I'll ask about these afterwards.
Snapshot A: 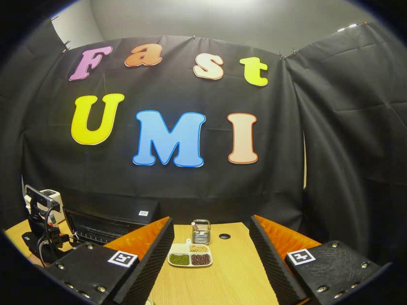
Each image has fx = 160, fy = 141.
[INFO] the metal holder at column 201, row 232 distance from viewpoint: 552 millimeters.
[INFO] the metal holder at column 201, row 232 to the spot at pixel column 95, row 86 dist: 973 millimeters.
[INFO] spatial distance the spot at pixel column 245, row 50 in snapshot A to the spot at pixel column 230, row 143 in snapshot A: 811 millimeters.
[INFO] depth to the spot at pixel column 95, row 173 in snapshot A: 618 millimeters.
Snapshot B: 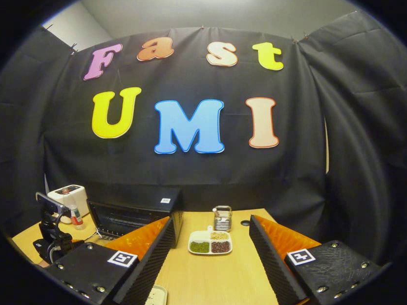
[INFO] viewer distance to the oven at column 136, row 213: 436 millimeters.
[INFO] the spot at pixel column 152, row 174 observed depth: 712 millimeters.
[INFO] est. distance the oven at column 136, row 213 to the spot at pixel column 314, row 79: 1246 millimeters.
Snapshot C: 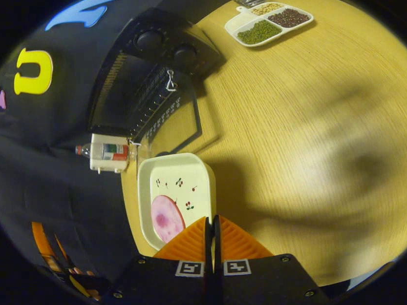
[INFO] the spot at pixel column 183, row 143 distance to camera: 226 millimeters.
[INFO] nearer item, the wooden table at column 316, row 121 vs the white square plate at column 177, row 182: The wooden table.
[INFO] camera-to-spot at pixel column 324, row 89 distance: 123 millimeters.
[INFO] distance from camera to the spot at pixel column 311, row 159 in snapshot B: 719 millimeters.
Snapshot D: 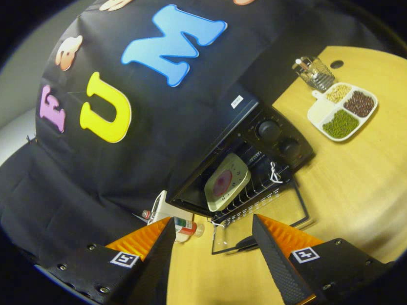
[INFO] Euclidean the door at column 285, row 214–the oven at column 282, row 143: 153 millimeters.
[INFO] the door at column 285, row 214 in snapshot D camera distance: 243 millimeters.
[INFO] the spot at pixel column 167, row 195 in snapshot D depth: 383 millimeters.
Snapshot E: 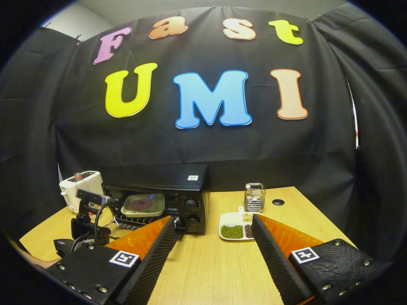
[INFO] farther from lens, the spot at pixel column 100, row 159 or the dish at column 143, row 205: The spot at pixel column 100, row 159.
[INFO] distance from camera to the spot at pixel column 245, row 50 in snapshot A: 873 millimeters.
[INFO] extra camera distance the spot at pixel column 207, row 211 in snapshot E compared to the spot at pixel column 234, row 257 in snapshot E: 183 millimeters.
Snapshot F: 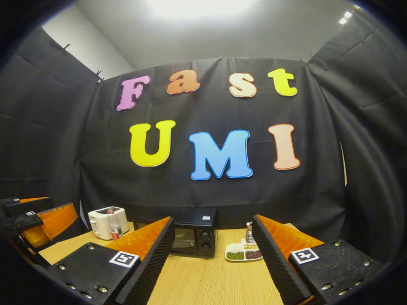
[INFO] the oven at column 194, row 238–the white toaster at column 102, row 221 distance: 437 millimeters.
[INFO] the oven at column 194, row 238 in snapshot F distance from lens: 486 millimeters.
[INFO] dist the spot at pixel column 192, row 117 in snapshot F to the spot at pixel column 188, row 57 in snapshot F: 2233 millimeters.
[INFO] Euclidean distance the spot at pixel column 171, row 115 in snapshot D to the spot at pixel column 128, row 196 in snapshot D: 596 millimeters.
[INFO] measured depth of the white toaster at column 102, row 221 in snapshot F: 541 millimeters.
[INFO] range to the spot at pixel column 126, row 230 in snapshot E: 417 millimeters.
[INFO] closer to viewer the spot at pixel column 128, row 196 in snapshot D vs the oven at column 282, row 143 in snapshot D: The oven at column 282, row 143 in snapshot D.
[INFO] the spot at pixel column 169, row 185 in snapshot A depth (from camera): 690 millimeters.
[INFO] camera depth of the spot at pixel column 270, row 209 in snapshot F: 744 millimeters.
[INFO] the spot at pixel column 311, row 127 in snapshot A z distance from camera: 765 millimeters.
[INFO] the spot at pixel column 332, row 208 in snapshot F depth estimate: 654 millimeters.
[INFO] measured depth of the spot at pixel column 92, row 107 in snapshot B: 684 millimeters.
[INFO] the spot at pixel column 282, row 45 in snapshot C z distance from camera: 156 millimeters.
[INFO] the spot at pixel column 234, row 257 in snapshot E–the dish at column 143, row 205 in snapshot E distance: 324 millimeters.
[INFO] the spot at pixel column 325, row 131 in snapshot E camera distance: 604 millimeters.
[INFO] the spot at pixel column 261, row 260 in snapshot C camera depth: 61 millimeters.
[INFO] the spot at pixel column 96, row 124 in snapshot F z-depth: 943 millimeters.
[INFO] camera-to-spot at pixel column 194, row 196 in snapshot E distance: 396 millimeters.
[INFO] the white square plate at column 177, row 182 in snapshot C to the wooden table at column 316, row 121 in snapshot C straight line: 188 millimeters.
